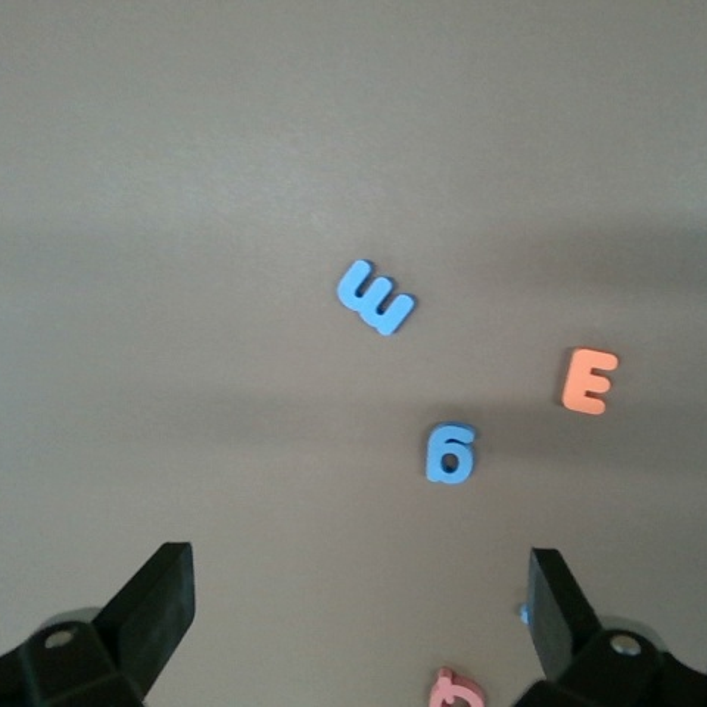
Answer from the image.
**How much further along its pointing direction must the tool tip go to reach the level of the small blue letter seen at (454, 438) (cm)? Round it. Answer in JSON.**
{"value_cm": 14}

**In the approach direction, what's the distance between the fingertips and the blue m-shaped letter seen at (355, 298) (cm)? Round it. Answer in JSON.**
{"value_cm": 14}

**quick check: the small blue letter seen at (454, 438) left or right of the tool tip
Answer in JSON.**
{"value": "right"}

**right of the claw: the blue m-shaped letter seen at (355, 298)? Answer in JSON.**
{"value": false}

